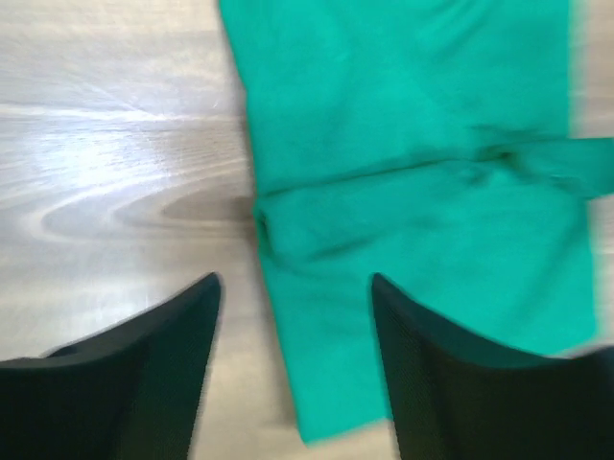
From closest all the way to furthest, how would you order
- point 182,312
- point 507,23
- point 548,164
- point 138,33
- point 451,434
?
point 451,434, point 182,312, point 138,33, point 507,23, point 548,164

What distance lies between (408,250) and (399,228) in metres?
0.016

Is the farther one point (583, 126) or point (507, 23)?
point (583, 126)

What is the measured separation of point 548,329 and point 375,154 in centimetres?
19.7

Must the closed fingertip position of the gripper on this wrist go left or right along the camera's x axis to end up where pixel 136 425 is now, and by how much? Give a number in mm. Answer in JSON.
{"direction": "left", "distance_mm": 30}

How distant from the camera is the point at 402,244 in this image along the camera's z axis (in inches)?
9.06

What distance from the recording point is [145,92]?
18.1cm

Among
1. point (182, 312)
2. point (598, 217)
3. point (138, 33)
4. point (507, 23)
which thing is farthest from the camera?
point (598, 217)

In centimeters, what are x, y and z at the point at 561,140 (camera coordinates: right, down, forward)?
(17.0, -6.3, 25.0)

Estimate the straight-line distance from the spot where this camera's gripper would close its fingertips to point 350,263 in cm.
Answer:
8.0

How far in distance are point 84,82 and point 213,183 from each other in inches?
2.92

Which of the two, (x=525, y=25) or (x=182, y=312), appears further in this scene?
(x=525, y=25)

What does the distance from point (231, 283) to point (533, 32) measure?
0.781 feet

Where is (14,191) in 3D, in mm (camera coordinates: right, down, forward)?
(-139, -21, 175)

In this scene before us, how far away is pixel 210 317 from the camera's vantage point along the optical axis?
0.442 ft

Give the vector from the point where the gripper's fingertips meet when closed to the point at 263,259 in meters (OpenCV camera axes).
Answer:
(-0.020, -0.005, 0.062)

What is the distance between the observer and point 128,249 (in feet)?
0.639

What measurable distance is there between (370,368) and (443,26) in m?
0.210

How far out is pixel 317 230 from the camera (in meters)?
0.214

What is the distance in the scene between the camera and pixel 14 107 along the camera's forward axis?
168mm

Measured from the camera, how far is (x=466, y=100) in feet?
0.736

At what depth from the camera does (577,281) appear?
0.286 metres

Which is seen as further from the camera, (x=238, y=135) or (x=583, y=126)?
(x=583, y=126)

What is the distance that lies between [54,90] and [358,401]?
24.3cm

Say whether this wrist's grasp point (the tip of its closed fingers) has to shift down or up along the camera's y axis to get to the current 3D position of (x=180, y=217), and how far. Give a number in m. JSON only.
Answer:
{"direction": "up", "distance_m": 0.028}

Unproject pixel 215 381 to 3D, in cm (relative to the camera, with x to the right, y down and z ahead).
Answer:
(-5.6, 8.8, 22.4)

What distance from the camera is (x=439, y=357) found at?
0.072 m
